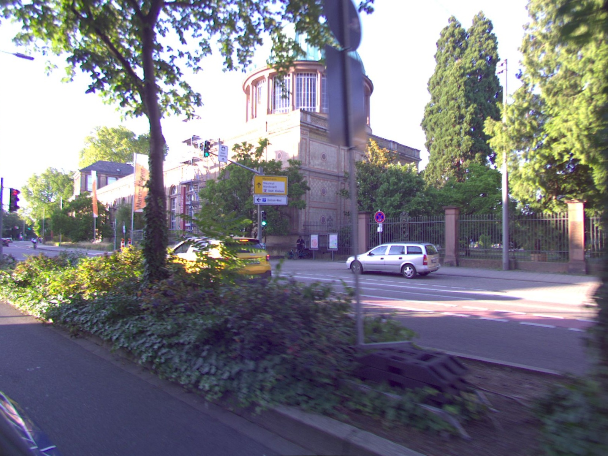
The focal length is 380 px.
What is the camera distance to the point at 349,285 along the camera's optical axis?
1349 centimetres

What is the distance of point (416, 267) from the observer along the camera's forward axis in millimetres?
15418

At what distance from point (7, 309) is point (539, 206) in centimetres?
1982

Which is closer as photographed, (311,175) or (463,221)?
(463,221)

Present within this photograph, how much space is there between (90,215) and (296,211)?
4562 cm

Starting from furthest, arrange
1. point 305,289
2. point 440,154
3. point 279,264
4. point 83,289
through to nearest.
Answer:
1. point 440,154
2. point 305,289
3. point 83,289
4. point 279,264

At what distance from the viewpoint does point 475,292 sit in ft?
39.8

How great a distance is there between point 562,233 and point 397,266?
27.0 ft

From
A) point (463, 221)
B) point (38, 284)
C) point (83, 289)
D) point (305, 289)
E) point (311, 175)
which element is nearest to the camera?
point (83, 289)

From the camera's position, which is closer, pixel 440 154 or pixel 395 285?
pixel 395 285

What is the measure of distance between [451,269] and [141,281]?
51.7 ft

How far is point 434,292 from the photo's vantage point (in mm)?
11574

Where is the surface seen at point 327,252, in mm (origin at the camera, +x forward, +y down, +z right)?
(26002, 1629, 1674)

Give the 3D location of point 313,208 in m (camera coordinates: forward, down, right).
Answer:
(28.55, -1.48, 0.75)

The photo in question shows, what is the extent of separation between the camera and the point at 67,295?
7.41 m

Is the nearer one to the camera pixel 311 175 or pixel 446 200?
pixel 311 175

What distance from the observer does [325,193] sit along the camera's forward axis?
29441mm

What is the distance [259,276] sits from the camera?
6947mm

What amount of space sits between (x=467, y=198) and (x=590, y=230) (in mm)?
19467

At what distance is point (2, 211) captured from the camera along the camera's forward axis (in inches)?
548

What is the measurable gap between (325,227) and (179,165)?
24.4 metres

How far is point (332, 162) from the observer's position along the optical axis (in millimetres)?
30129

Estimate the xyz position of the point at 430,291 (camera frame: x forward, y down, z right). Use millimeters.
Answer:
(11810, 1945, 3995)
